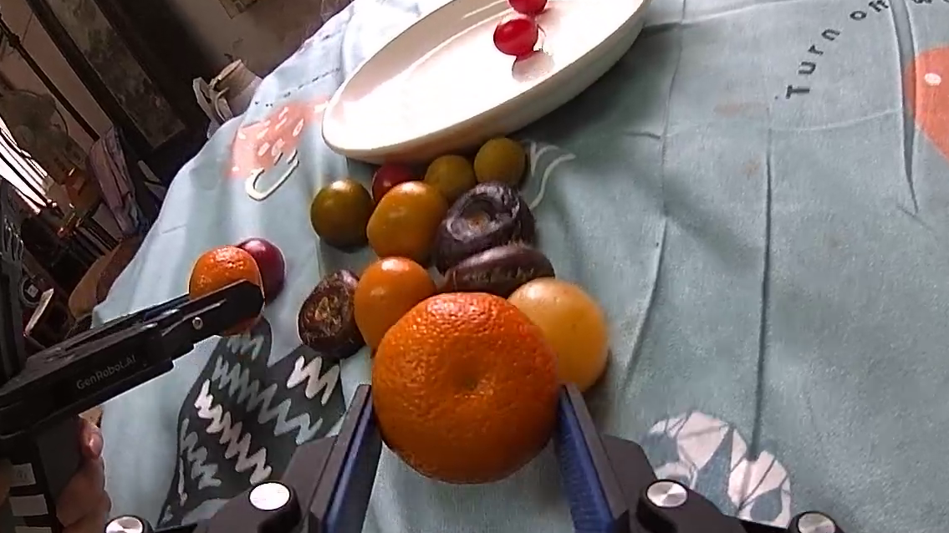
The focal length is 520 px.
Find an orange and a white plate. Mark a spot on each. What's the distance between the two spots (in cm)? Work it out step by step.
Orange: at (461, 373), depth ≈ 10.5 cm
White plate: at (438, 91), depth ≈ 36.5 cm
Offset across the image ≈ 15.4 cm
Depth offset = 36.5 − 10.5 = 26.0 cm
Total distance = √(offset across the image² + depth offset²) = √(15.4² + 26.0²) = 30.2 cm
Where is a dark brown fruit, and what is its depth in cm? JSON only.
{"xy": [327, 324], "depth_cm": 22.9}
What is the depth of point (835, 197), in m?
0.15
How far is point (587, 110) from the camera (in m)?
0.26
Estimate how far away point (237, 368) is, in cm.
27.7
